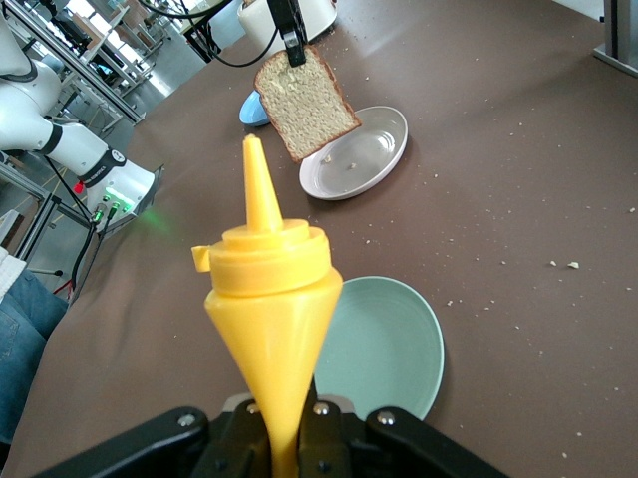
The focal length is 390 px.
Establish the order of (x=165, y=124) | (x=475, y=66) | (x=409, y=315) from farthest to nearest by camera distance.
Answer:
(x=165, y=124)
(x=475, y=66)
(x=409, y=315)

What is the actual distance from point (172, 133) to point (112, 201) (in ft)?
1.150

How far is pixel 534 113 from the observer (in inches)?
19.70

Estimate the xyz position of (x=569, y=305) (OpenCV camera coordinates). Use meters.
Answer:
(0.228, 0.059, 0.352)

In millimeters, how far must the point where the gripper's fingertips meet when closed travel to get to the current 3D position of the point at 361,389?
271

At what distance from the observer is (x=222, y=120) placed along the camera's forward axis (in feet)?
3.570

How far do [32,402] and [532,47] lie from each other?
1.114 meters

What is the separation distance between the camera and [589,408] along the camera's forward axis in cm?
30.4

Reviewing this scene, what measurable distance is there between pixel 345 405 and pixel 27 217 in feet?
6.992

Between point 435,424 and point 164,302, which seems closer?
point 435,424

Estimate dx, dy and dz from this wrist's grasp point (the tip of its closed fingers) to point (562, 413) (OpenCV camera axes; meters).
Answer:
(0.207, 0.081, 0.147)

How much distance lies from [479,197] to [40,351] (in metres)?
0.998

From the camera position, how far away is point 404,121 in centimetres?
59.5

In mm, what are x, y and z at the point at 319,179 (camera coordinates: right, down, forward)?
(-4, -102, 644)

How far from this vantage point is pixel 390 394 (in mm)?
391

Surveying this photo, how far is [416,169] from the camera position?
559 mm

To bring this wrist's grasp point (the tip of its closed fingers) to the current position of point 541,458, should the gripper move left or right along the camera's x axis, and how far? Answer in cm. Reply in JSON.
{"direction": "right", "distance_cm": 18.5}

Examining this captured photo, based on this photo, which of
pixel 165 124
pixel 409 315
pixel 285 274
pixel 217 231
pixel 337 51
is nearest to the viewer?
pixel 285 274

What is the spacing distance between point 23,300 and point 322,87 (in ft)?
2.954

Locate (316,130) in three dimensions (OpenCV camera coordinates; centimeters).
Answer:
(-0.7, -14.4, 50.3)

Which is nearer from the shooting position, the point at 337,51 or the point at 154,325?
the point at 154,325

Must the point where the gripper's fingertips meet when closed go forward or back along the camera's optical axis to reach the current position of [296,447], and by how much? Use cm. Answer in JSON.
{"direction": "back", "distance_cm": 5.2}

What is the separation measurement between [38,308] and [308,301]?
1.090 meters

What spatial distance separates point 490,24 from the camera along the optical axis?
662 mm

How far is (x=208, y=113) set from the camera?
1.190m

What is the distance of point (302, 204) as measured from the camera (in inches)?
25.93

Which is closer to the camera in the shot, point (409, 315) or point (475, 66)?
point (409, 315)
